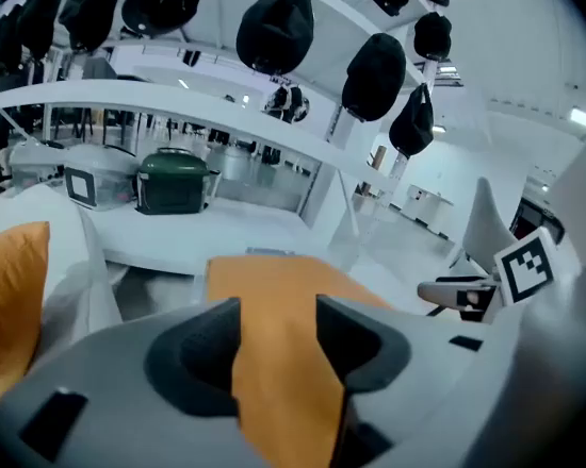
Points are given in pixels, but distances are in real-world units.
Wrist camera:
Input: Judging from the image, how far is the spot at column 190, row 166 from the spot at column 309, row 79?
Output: 786 millimeters
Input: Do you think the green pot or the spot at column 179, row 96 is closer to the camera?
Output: The spot at column 179, row 96
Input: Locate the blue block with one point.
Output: There isn't a blue block in this view.
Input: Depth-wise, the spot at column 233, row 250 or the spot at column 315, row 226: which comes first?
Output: The spot at column 233, row 250
